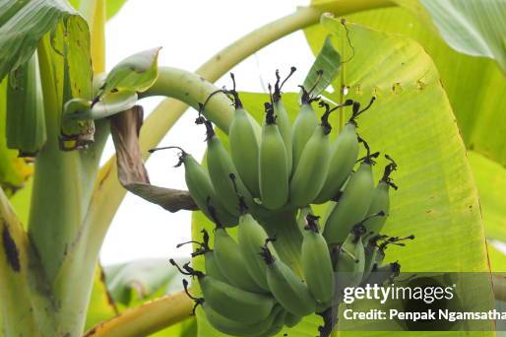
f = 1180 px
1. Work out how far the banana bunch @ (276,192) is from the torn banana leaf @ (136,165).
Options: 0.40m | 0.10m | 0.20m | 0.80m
0.20m
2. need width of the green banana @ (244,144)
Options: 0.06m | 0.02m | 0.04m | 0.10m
0.04m
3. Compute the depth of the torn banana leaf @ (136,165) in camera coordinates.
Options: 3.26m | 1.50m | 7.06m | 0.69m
1.50m
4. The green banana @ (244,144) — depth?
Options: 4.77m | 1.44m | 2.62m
1.44m
